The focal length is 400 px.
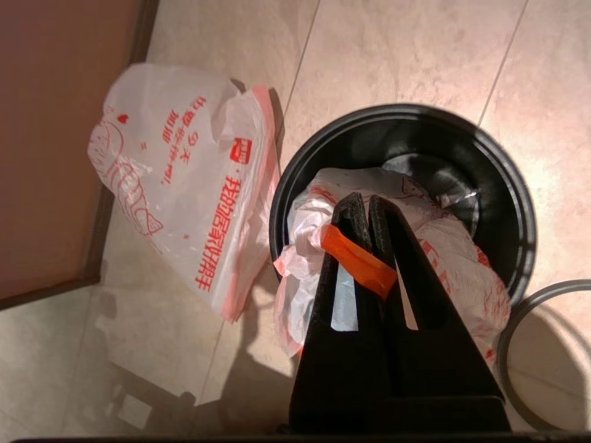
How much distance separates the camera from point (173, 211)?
63.2cm

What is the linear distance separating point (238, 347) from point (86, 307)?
1.219 ft

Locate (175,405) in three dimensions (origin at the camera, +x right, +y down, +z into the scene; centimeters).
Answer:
(-24.5, 37.6, 83.6)

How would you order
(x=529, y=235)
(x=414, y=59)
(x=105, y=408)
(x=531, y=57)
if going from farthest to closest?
1. (x=105, y=408)
2. (x=414, y=59)
3. (x=531, y=57)
4. (x=529, y=235)

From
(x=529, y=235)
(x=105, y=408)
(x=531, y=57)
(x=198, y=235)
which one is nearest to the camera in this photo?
(x=529, y=235)

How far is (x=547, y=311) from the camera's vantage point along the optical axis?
1.813 feet

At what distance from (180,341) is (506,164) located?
2.294 ft

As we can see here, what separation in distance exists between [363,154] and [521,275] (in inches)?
9.20

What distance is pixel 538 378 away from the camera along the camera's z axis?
22.35 inches

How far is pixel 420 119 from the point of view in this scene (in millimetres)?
352

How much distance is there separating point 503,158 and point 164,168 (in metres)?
0.479

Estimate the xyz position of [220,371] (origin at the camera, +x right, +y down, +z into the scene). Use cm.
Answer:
(-14.6, 29.2, 78.8)

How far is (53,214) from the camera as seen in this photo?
74.1 cm

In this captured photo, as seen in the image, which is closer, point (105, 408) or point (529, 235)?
point (529, 235)

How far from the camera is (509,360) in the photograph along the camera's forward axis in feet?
1.908

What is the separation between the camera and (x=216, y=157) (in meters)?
0.580

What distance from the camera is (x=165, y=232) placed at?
0.654m

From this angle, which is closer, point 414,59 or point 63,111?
point 414,59

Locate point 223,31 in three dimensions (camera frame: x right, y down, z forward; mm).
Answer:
(-125, -333, 703)

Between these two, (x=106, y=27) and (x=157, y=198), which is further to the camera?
(x=106, y=27)

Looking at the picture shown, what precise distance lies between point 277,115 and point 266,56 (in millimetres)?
102

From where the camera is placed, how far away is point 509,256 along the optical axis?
36.7cm

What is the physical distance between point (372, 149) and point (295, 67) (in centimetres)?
25.8
